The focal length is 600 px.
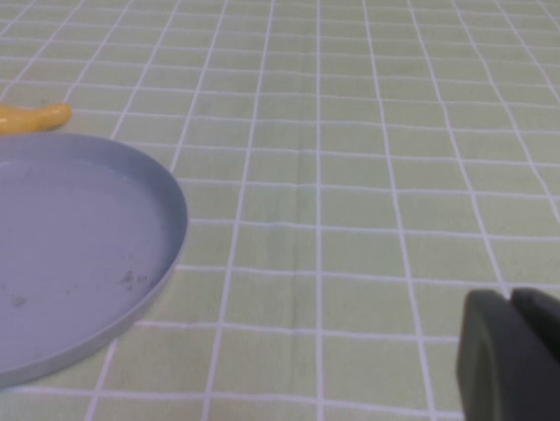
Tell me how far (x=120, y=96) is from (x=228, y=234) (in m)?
0.209

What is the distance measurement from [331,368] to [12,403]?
5.71 inches

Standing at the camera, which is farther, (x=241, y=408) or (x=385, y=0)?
(x=385, y=0)

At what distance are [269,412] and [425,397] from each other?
0.238 feet

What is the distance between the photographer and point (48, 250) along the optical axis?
0.342m

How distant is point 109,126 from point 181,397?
0.264 metres

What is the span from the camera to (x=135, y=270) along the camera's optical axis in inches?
13.07

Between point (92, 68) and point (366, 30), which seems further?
point (366, 30)

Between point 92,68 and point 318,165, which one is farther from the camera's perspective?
point 92,68

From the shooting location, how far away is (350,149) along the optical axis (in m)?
0.454

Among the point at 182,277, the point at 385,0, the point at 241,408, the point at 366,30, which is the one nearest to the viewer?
the point at 241,408

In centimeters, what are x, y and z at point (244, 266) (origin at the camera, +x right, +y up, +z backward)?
(-2.0, -3.2, -34.3)

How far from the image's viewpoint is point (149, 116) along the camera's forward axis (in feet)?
1.593

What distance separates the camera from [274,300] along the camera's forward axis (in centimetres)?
32.2

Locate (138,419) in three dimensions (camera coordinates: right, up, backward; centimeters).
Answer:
(-6.2, -9.1, -26.2)

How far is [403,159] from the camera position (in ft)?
1.455

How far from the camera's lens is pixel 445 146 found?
462 millimetres

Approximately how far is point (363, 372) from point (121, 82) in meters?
0.360

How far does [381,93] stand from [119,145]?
9.71 inches

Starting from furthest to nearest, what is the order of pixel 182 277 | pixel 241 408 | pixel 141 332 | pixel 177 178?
1. pixel 177 178
2. pixel 182 277
3. pixel 141 332
4. pixel 241 408

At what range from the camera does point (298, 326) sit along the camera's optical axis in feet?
1.010

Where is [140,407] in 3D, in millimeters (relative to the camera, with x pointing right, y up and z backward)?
(-62, -88, -266)

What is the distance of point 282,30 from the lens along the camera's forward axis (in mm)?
653
